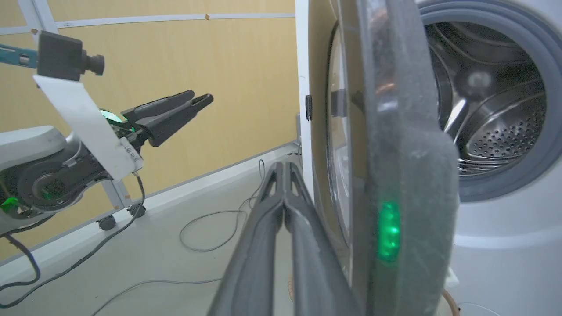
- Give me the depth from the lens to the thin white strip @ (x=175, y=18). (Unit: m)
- Around 0.831 m.
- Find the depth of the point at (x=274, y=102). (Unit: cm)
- Around 119.6 cm.
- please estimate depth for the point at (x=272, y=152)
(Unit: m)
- Around 1.322 m.
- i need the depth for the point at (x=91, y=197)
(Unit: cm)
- Around 85.8 cm.
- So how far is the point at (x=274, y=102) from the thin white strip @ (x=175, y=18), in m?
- Around 0.583 m.
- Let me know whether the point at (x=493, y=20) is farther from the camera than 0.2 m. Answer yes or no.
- Yes.
